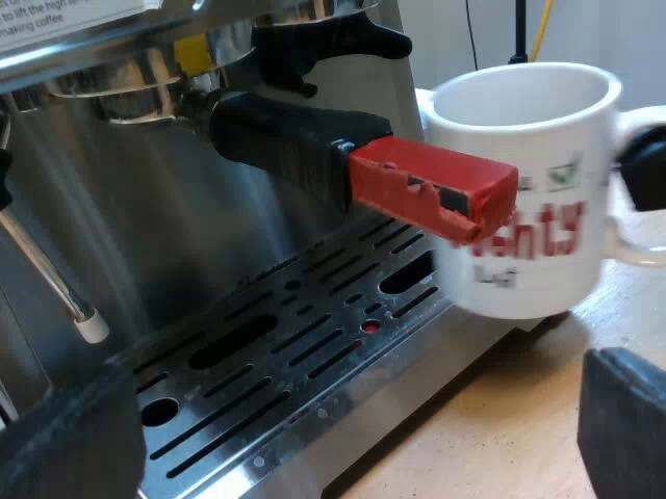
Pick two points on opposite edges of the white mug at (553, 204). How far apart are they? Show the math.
Real span ≈ 12.7 cm
Opposite edges: (538, 64), (565, 310)
Span in the image = √((565 − 538)² + (310 − 64)²) = 247 px
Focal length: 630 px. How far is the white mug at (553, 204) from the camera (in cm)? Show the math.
Distance = focal length × real span ÷ span in the image = 630 × 12.7 ÷ 247 = 32.4 cm
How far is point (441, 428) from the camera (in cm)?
34.3
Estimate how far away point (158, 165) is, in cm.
33.3
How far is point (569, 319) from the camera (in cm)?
40.9
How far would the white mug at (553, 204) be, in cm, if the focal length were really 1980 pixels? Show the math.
Distance = focal length × real span ÷ span in the image = 1980 × 12.7 ÷ 247 = 101.8 cm
